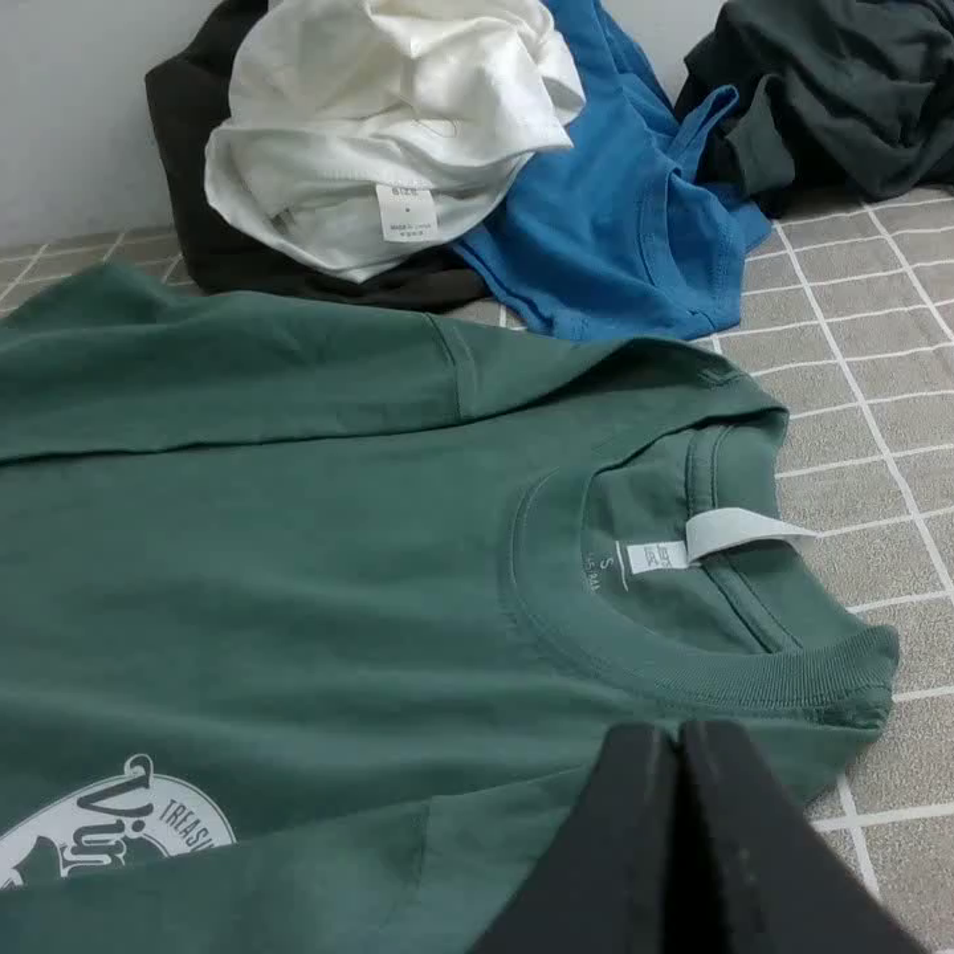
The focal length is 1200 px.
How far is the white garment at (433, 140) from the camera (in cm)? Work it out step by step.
Actual size ≈ 18.8 cm
Edge pixels: (210, 140), (570, 140)
Size in the image = 570 - 210 = 360 px
Distance = focal length × actual size / size in the image = 1200 × 18.8 / 360 = 62.7 cm
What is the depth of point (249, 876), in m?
0.302
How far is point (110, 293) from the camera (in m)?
0.551
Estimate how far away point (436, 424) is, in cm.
50.0
